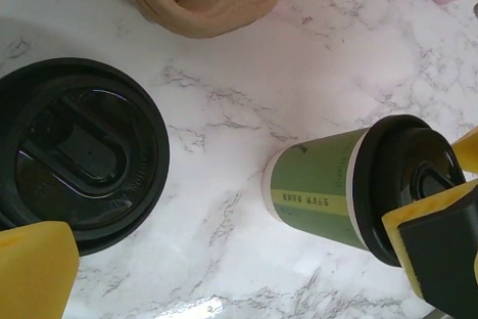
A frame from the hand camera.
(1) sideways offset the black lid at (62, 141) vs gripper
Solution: 0.088 m left.
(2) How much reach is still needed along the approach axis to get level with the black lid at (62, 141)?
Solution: 0.067 m.
